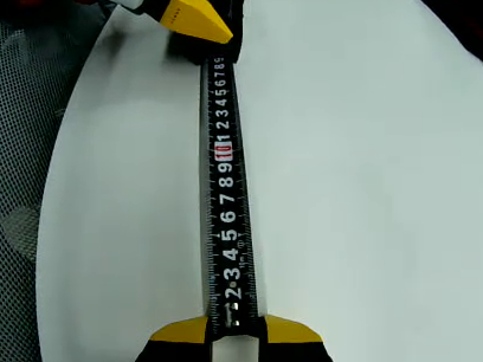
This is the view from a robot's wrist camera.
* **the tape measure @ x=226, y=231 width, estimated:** 0.9 inches
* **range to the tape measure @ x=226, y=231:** 4.8 inches
